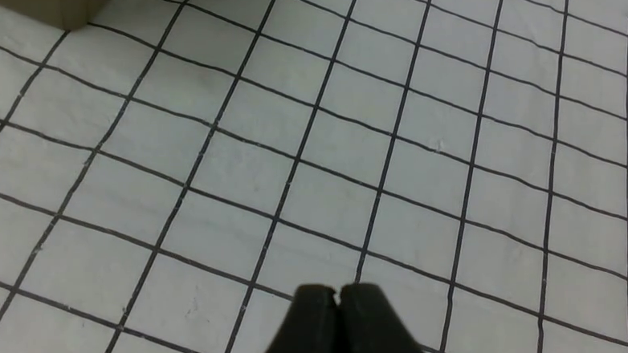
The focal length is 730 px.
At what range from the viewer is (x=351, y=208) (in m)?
0.391

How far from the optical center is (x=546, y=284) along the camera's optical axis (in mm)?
394

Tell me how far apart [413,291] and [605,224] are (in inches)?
5.29

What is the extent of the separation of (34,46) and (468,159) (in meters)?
0.253

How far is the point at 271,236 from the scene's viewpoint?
371 millimetres

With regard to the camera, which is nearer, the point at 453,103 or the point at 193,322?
the point at 193,322

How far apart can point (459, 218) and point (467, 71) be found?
0.114 meters

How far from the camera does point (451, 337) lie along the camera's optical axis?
0.363 m

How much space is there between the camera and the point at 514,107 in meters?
0.462

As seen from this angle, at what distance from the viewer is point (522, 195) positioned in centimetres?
42.4

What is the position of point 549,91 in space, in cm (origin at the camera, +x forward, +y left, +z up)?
(47.8, -15.5, 5.6)

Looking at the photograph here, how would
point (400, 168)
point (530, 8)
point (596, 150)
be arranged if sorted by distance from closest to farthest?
1. point (400, 168)
2. point (596, 150)
3. point (530, 8)

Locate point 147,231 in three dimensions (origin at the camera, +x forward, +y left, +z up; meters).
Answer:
(0.355, 0.081, -0.027)

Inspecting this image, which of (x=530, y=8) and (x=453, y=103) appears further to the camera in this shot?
(x=530, y=8)

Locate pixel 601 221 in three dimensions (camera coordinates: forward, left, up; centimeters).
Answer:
(42.7, -16.8, -2.6)

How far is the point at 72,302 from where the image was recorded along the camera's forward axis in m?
0.328

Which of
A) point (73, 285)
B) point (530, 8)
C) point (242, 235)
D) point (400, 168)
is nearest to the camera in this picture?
point (73, 285)

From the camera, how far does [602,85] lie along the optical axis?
1.617 feet

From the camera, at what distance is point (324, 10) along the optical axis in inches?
18.46

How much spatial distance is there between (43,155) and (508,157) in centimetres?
26.2

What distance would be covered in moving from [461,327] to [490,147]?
0.122 metres

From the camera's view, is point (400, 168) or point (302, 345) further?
point (400, 168)

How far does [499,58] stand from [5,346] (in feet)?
1.122
